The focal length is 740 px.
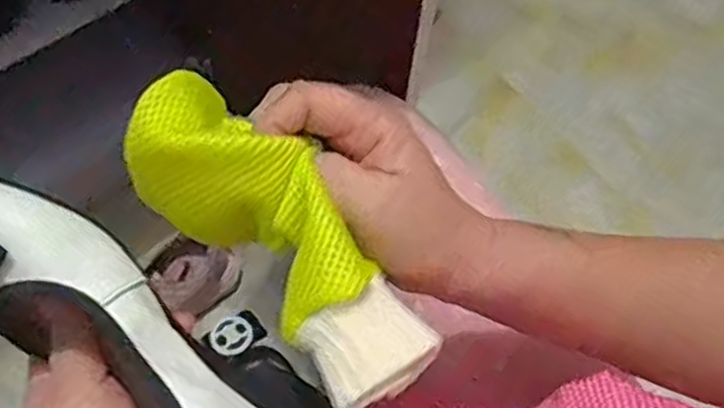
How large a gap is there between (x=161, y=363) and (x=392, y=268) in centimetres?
10.2

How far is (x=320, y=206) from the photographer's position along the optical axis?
291mm

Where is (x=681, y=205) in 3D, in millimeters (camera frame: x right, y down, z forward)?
(466, 3, 1084)

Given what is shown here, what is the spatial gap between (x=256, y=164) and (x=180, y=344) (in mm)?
86

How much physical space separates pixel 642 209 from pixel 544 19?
0.326 meters

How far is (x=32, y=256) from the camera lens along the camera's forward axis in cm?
30.0

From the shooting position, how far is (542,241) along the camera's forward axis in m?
0.345

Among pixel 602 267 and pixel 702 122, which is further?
pixel 702 122

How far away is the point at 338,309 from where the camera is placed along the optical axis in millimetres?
286

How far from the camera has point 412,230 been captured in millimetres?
318

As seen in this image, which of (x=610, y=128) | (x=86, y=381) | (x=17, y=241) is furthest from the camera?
(x=610, y=128)

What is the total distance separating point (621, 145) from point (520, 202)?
0.547 ft

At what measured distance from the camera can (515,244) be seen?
34.3 centimetres

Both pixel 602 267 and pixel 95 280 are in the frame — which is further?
pixel 602 267

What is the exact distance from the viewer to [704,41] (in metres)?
1.205

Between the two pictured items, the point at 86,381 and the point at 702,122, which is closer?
the point at 86,381

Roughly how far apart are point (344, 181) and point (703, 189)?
0.923 meters

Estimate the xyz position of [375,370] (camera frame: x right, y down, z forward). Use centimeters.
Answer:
(0.5, 6.3, 28.2)

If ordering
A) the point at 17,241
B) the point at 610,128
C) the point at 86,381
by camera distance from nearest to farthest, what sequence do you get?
the point at 17,241
the point at 86,381
the point at 610,128

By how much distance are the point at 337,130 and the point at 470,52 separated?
0.905 meters

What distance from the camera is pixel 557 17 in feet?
3.767

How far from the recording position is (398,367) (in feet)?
0.932

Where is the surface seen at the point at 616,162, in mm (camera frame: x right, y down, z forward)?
(370, -60, 1080)
